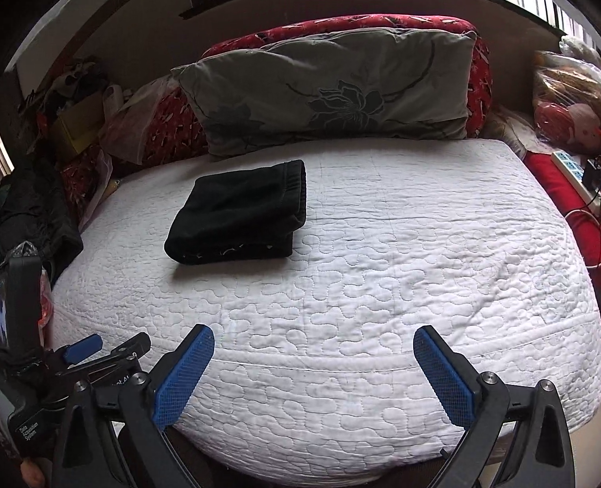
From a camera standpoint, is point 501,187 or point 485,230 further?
point 501,187

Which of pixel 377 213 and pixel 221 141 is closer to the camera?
pixel 377 213

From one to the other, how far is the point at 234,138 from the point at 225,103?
0.096 m

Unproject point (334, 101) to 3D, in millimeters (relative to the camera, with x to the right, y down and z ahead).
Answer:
(68, -305, 447)

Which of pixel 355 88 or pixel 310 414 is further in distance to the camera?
pixel 355 88

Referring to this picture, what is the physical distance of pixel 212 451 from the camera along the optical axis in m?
0.182

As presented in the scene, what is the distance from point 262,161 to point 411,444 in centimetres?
52.8

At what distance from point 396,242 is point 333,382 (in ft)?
0.602

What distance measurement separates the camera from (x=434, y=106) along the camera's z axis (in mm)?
409

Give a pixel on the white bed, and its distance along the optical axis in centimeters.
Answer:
[385, 281], 26.3 centimeters

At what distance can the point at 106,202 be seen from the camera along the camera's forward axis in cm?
60.2

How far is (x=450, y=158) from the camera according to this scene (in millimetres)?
396

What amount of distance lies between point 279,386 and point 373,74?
1.810ft

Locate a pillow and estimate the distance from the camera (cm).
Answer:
[334,92], 43.0 cm

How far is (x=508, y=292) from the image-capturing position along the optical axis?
20.8 cm

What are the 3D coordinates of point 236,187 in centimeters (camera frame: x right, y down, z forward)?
(-9.3, -8.1, 33.5)

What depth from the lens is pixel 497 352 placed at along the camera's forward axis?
0.174 meters

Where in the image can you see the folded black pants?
(243,218)

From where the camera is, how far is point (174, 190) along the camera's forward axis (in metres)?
0.502

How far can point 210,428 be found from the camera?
0.635 feet
